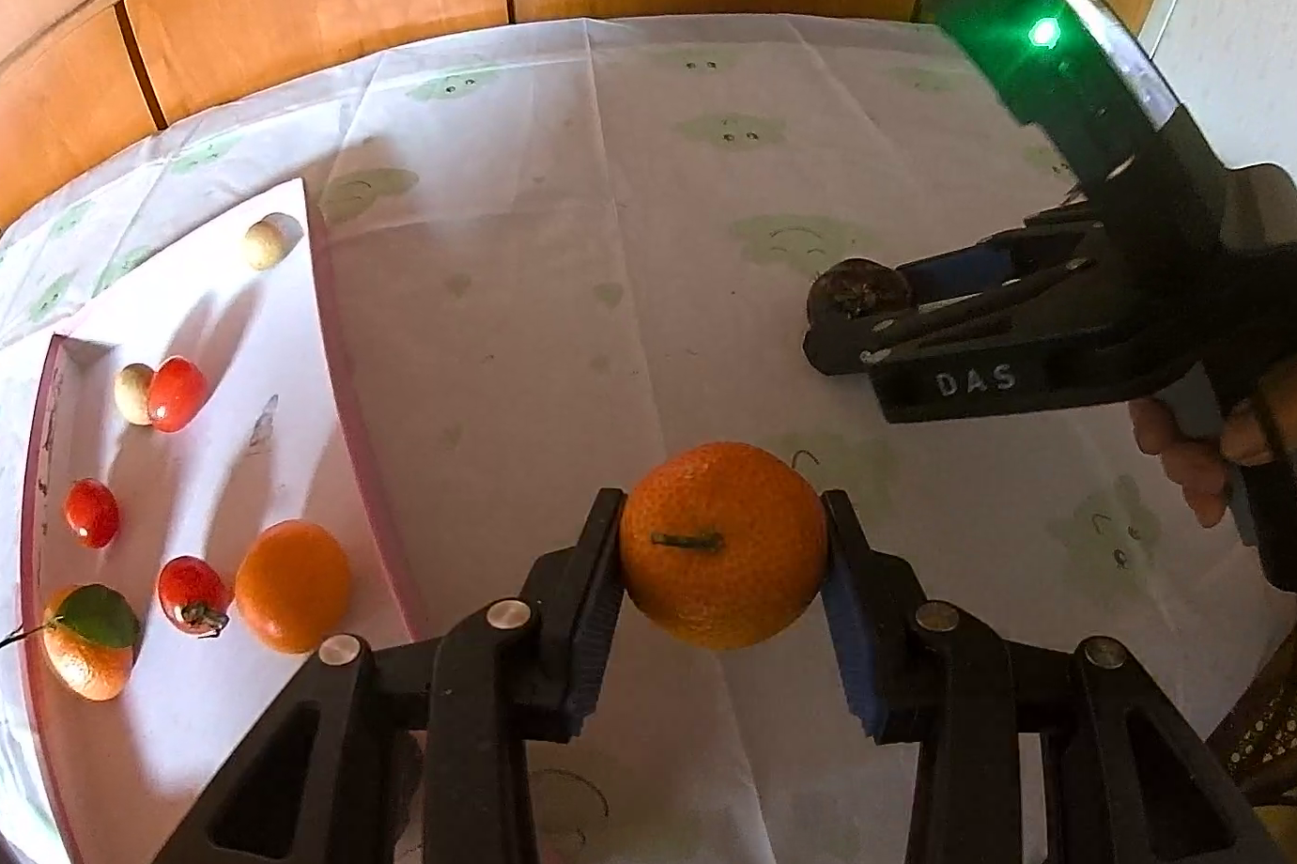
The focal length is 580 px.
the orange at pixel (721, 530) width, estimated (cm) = 3.6
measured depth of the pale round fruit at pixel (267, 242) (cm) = 20.4
